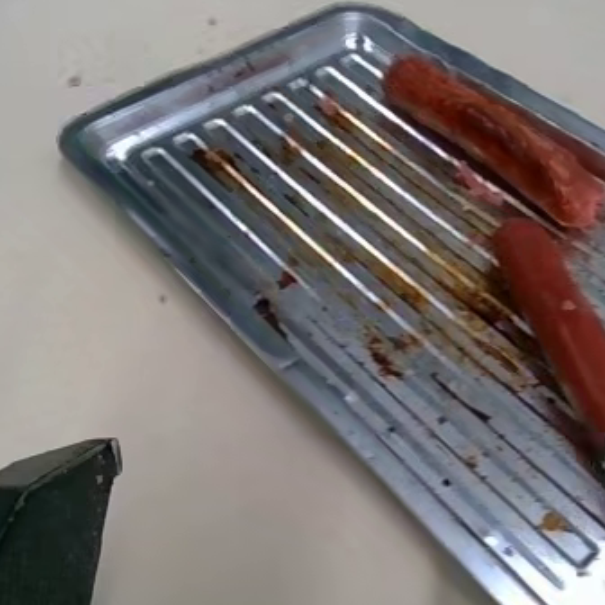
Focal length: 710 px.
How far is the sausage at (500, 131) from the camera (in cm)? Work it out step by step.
True span ~ 2.0 cm
Edges: (480, 160), (516, 110)
Apparent span = sqrt((516 - 480)**2 + (160 - 110)**2) = 62 px
Depth = focal length * true span / apparent span = 710 * 2.0 / 62 = 22.9 cm
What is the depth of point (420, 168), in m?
0.245
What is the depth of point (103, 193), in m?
0.228
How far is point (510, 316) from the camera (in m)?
0.208
